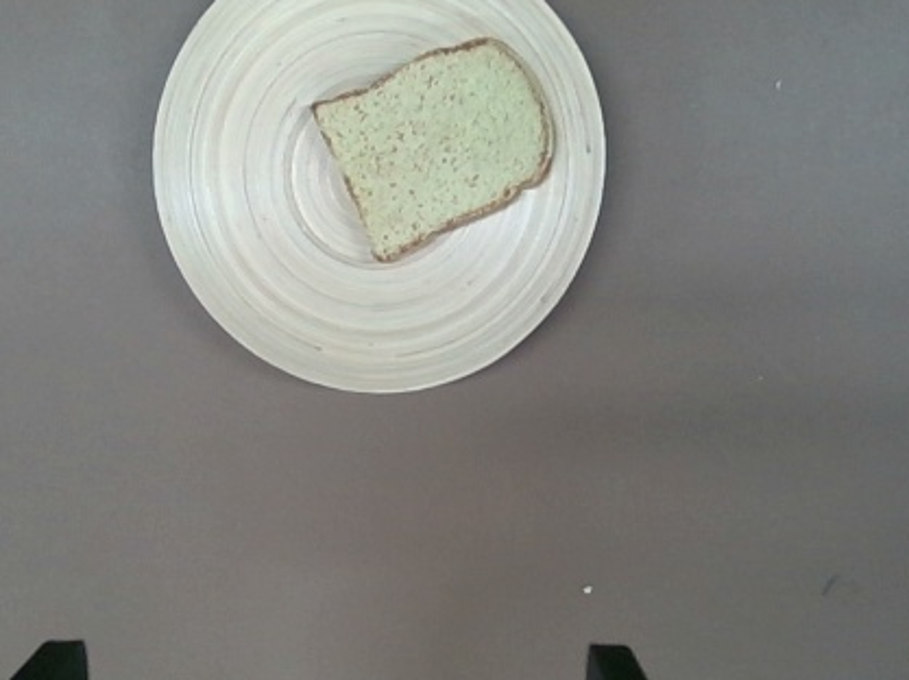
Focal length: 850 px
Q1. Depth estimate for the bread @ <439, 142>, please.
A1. About 56.5 cm from the camera.

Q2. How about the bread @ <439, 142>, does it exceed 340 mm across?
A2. Nope.

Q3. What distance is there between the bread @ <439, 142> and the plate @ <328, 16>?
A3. Best guess: 11.2 cm.

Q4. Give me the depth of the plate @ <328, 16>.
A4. About 56.1 cm from the camera.

